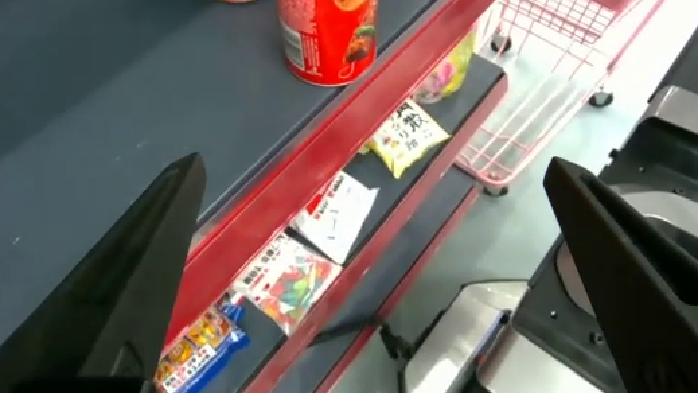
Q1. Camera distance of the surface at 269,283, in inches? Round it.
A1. 25 inches

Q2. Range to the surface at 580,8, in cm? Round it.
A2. 74 centimeters

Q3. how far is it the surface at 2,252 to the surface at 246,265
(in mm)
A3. 143 millimeters

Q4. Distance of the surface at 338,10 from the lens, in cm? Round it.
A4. 26 centimeters

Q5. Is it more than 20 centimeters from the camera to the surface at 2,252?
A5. yes

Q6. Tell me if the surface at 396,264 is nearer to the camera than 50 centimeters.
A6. no

